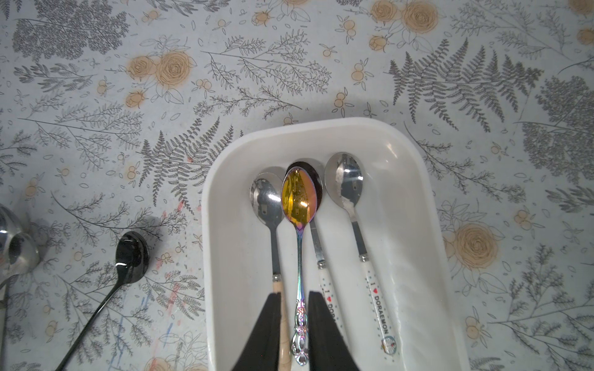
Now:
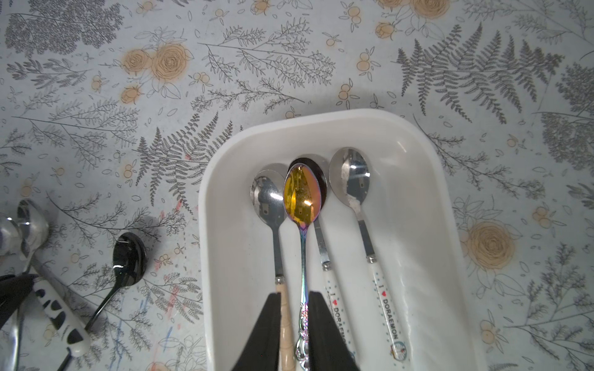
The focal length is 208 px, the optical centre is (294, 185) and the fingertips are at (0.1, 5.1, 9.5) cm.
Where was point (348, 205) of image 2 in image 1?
[342, 207]
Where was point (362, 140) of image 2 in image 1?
[356, 146]
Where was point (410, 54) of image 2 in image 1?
[401, 66]
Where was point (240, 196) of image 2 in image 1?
[240, 197]
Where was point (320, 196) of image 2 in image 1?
[316, 198]
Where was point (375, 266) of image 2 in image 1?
[367, 265]
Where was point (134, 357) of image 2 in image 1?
[135, 353]
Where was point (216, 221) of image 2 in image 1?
[217, 221]
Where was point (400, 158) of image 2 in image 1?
[391, 163]
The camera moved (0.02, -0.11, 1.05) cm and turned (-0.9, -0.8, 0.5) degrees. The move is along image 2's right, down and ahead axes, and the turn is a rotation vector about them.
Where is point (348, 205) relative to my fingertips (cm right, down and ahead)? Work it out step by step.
Same point in image 1: (342, 207)
Lens distortion: small
With the camera's turn undone = (342, 207) rotated by (0.9, 0.8, -0.5) degrees = (345, 203)
Disparity in x = 345 - 348 = -3 px, too small to triangulate
Depth by eye ≈ 19.2 cm
Right of the camera = (x - centre x) · depth / focal length = (348 - 294) · 19.2 / 208 = 5.0 cm
Down from the camera = (y - centre y) · depth / focal length = (205 - 185) · 19.2 / 208 = 1.8 cm
Offset = (right, down, depth) - fingertips = (5.0, 1.8, 19.2) - (0.1, 5.1, 9.5) = (4.9, -3.3, 9.7) cm
Between the fingers? no
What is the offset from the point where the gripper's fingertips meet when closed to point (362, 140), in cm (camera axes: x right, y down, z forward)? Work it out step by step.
Same point in image 1: (356, 146)
Lens distortion: small
With the camera's turn undone = (356, 146) rotated by (0.9, 0.8, -0.5) degrees = (359, 142)
Disparity in x = 359 - 362 = -3 px, too small to triangulate
Depth by eye ≈ 16.3 cm
Right of the camera ≈ 5.3 cm
Down from the camera ≈ -3.3 cm
Offset = (right, down, depth) - fingertips = (5.3, -3.3, 16.3) - (0.1, 5.1, 9.5) = (5.2, -8.4, 6.8) cm
Between the fingers? no
